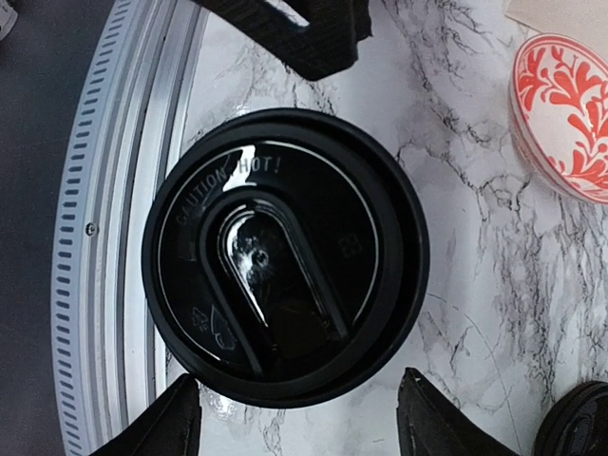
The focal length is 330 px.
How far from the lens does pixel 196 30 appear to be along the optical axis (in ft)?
0.789

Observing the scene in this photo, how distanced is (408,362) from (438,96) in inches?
7.14

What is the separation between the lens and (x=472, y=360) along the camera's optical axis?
7.12 inches

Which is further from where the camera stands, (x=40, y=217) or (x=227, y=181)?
(x=40, y=217)

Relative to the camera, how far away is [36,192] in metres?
0.245

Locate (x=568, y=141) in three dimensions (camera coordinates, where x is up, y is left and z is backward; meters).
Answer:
(0.061, -0.197, -0.174)

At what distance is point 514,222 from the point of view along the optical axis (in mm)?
188

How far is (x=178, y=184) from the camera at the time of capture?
0.101 m

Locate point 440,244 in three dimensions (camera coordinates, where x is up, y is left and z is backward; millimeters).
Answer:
(-12, -91, -194)

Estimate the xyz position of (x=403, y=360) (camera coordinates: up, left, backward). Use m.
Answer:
(-0.085, -0.067, -0.187)

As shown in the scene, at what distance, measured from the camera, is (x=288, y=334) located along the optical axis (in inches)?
3.70

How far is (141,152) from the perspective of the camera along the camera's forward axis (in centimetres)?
23.1

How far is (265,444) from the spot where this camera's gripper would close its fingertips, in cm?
13.9

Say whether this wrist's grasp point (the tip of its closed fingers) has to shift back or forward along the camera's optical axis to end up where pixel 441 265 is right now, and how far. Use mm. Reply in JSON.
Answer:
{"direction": "forward", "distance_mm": 98}

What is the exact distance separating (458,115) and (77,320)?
1.097ft

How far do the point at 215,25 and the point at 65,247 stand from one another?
0.229 meters

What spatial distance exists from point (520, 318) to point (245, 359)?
18.8 centimetres

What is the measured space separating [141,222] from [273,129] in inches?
6.62

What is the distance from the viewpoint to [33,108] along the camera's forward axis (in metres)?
0.262

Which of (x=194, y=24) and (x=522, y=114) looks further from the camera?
(x=194, y=24)

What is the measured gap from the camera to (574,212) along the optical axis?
0.597 ft

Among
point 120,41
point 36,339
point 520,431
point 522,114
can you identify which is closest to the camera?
point 522,114

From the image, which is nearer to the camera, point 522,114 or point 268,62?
point 522,114

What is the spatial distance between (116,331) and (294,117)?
0.214 meters

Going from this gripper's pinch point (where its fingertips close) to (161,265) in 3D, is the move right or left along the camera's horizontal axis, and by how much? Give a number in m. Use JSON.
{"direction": "left", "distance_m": 0.046}

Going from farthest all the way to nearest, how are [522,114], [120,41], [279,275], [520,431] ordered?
1. [120,41]
2. [520,431]
3. [522,114]
4. [279,275]

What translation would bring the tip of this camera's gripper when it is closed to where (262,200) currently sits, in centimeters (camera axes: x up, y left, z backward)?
(5.9, 1.1, -0.2)
